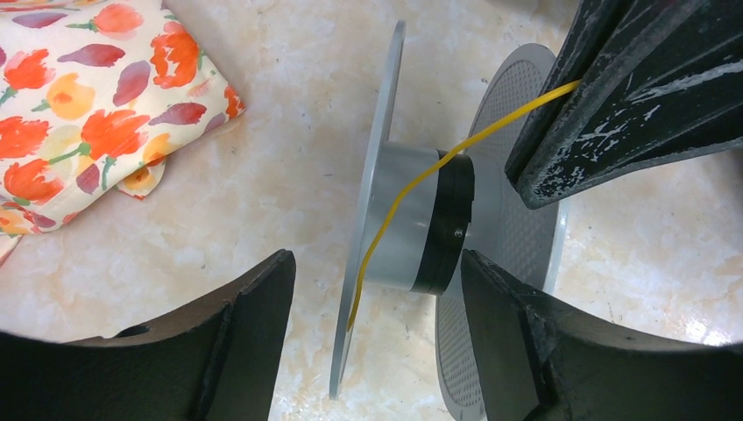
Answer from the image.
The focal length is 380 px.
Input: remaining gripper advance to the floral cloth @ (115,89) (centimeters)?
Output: About 15.3 centimetres
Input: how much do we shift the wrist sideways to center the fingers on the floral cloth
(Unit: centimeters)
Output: Left: 18.5 centimetres
